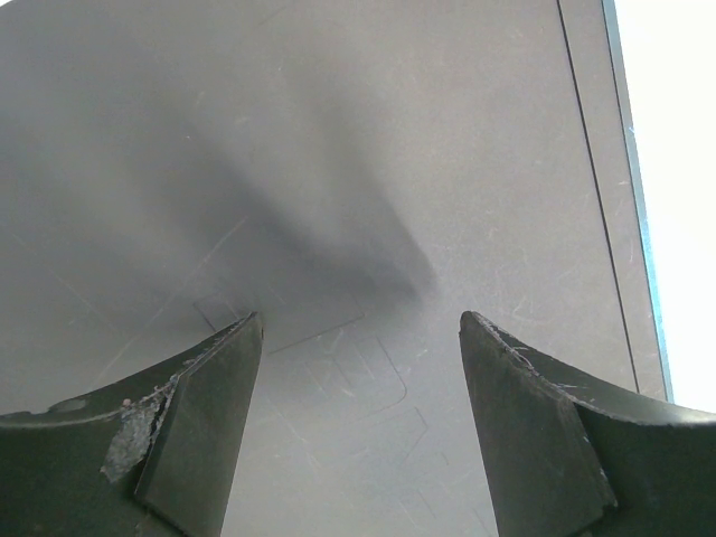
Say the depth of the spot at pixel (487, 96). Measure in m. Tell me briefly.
Approximately 0.149 meters.

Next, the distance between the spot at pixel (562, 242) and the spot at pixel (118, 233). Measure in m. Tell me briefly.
Straight line: 0.164 meters.

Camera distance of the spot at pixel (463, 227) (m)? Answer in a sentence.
The spot at pixel (463, 227) sits about 0.165 meters away.

